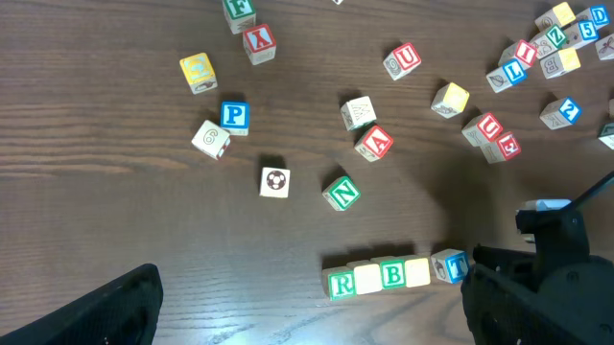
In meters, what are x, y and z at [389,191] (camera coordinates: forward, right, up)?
(0.396, 0.101, -0.023)

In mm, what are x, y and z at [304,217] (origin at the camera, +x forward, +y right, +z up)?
(372, -6, -53)

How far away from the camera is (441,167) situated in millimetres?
414

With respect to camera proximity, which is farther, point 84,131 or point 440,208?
point 440,208

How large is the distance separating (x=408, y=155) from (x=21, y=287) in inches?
17.70

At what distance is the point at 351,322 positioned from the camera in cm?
36.7

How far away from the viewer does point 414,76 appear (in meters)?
0.424

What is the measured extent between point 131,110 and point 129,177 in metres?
0.076

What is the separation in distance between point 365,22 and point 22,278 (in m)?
0.491

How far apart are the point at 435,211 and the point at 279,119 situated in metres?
0.232

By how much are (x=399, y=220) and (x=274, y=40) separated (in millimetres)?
266

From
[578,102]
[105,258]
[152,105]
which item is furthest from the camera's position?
[578,102]

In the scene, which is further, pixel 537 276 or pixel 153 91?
pixel 153 91

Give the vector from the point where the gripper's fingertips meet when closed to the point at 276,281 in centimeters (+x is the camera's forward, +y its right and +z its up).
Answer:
(26.1, -3.6, -9.1)

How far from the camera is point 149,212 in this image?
340 mm

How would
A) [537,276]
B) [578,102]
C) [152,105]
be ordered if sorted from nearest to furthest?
[537,276] → [152,105] → [578,102]

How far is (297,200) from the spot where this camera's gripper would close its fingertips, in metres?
0.278

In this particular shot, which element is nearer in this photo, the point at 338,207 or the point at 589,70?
the point at 338,207

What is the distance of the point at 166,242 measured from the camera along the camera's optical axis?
0.340m

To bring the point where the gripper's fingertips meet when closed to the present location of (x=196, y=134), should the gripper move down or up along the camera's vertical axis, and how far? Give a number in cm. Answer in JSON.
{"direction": "up", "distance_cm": 7.4}

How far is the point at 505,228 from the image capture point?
0.421 m

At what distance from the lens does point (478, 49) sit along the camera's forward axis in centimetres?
45.0

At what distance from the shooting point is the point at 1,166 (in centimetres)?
31.9

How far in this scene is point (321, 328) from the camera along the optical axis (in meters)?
0.360

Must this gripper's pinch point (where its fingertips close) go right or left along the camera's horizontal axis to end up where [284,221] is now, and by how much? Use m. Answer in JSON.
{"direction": "left", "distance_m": 0.028}

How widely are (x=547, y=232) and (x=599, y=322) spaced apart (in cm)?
10.6

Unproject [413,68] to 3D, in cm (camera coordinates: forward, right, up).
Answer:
(42.5, 14.3, 14.3)
